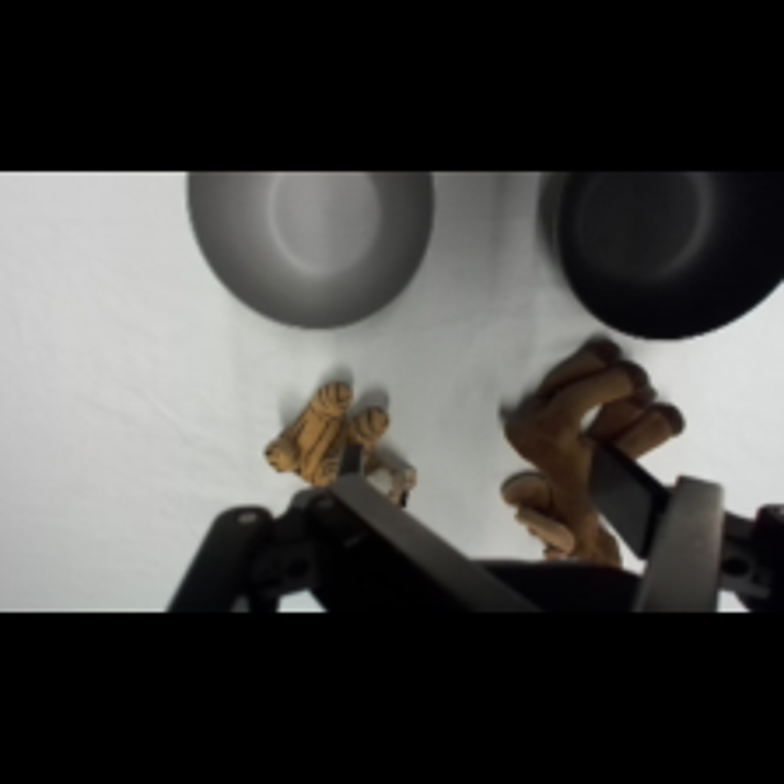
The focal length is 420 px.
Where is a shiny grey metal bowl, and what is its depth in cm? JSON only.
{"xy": [299, 250], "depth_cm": 36.5}
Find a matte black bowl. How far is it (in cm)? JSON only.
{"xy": [649, 253], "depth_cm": 35.3}
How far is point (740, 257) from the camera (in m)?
0.33
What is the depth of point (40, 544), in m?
0.47
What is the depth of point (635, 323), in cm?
32.8
